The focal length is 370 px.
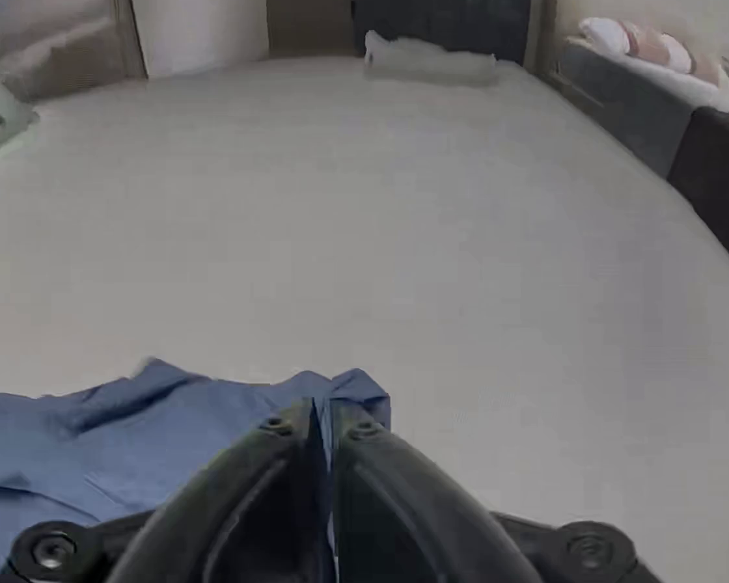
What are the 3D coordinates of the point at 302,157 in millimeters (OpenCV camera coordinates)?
(-79, -175, 456)

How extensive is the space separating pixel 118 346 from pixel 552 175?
52.3 centimetres

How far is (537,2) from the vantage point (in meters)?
1.871

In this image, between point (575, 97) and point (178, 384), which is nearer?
point (178, 384)

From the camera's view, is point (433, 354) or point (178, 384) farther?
point (433, 354)

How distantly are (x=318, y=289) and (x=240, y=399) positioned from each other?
0.394 feet

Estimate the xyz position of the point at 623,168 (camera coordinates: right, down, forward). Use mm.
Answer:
(408, -174, 467)

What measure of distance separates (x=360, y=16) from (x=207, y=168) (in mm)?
2240

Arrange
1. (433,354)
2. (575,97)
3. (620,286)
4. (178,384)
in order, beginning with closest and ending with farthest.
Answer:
(178,384)
(433,354)
(620,286)
(575,97)

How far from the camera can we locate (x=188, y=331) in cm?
26.4

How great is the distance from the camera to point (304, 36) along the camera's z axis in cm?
133.6

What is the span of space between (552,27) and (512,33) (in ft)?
1.023

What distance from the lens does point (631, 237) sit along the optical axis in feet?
1.151

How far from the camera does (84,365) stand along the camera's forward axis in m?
0.234

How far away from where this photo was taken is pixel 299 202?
1.253ft

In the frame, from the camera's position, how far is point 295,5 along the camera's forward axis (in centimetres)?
125.5

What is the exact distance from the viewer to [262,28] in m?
1.936

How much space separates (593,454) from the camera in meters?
0.201

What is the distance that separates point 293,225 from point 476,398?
0.233m

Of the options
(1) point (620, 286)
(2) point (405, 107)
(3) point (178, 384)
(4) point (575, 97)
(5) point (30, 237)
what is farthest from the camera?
(4) point (575, 97)

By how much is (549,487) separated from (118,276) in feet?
1.268

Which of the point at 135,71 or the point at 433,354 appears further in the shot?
the point at 135,71

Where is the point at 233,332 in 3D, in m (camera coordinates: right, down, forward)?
(-0.098, 0.032, 0.267)
